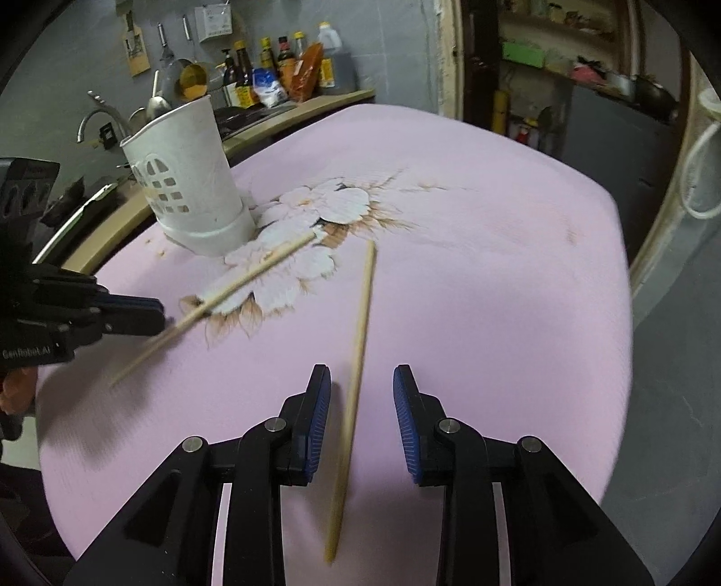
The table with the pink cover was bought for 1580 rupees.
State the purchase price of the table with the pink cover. 1580 rupees
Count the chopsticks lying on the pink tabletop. Two chopsticks
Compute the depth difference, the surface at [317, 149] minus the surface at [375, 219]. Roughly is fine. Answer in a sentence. Taking the surface at [375, 219] as the reference, the surface at [317, 149] is farther away by 104 mm.
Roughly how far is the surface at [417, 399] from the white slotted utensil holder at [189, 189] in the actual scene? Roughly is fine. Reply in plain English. Straight-line distance, the surface at [417, 399] to the white slotted utensil holder at [189, 189]: 208 mm.
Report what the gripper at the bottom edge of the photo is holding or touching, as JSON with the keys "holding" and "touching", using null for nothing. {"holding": null, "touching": null}
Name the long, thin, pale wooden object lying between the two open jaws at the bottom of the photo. It is a chopstick.
